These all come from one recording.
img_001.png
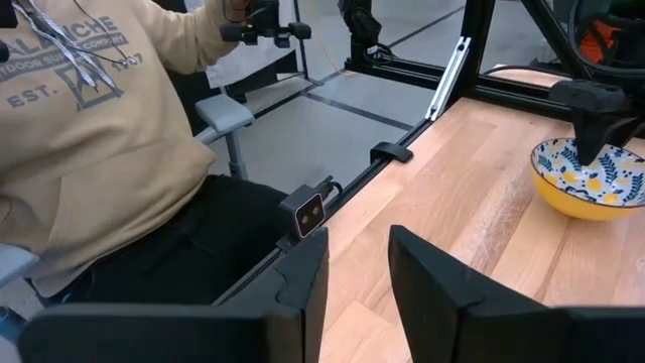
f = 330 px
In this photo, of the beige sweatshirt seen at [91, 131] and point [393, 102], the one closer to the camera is the beige sweatshirt seen at [91, 131].
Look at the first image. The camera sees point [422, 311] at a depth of eight centimetres.
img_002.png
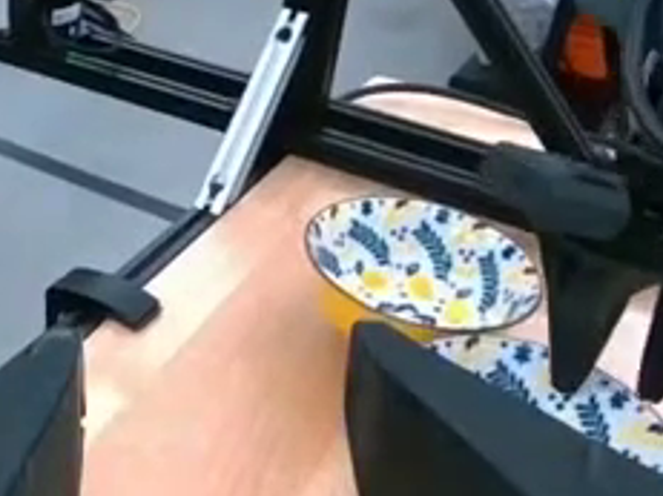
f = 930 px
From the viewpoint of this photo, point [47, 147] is two hundred forty-seven centimetres away.
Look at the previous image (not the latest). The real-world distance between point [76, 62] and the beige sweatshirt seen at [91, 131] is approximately eleven centimetres.
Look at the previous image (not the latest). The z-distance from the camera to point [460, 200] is forty-two centimetres.
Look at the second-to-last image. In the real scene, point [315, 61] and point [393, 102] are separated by one hundred fourteen centimetres, point to point.
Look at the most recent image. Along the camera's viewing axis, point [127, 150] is two hundred fifty-two centimetres out.
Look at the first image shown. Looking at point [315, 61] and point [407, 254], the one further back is point [315, 61].
